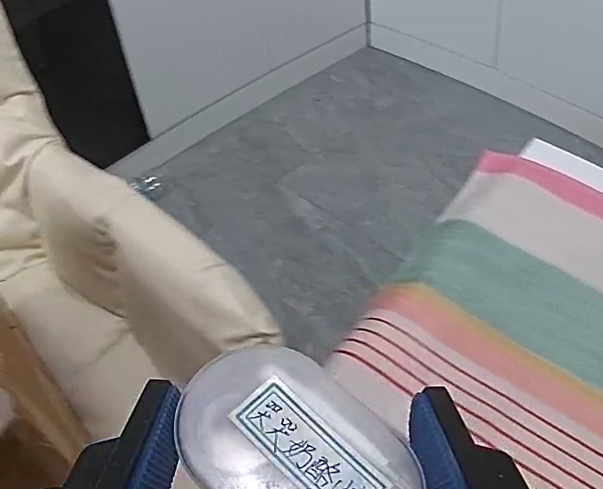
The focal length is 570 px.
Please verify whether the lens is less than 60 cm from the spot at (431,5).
no
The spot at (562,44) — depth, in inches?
45.0 in
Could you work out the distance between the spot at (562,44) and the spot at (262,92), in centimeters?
76.0 cm
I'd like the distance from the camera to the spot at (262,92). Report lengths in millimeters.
1432 mm
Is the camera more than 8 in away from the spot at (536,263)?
yes
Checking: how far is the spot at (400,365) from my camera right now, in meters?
0.383 m
